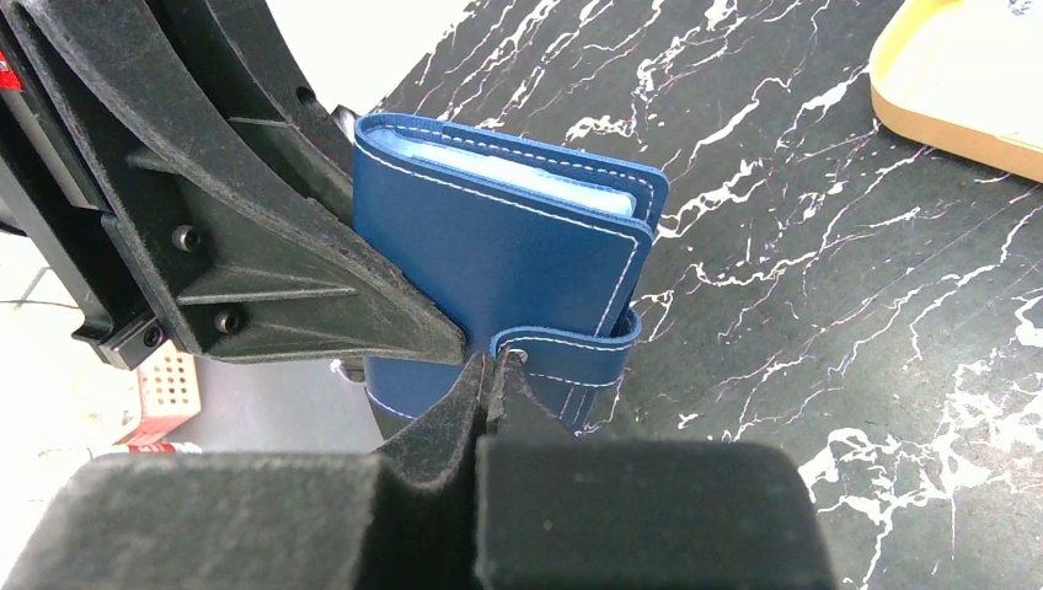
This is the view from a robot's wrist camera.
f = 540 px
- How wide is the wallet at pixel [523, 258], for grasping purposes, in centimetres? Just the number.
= 6.8
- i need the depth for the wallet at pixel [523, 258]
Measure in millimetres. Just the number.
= 129
